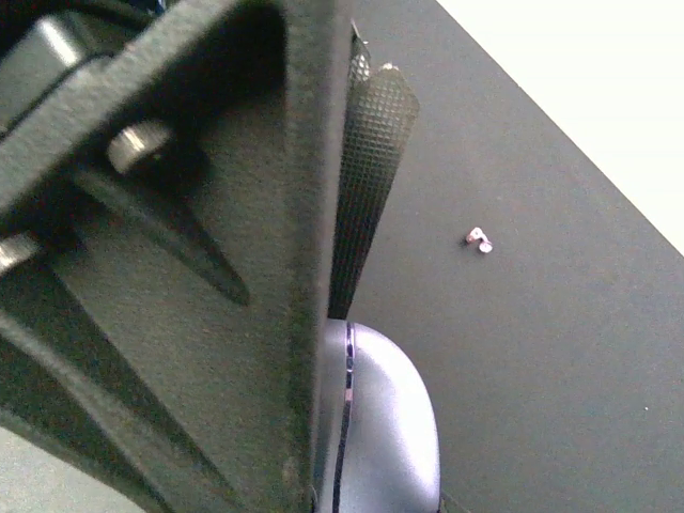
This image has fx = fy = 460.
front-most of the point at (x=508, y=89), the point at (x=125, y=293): The point at (x=125, y=293).
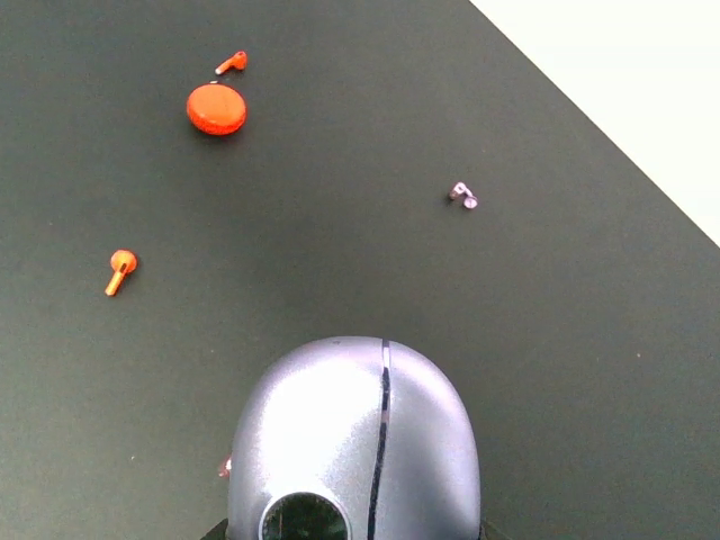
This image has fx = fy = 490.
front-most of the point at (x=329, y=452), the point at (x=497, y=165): The point at (x=329, y=452).
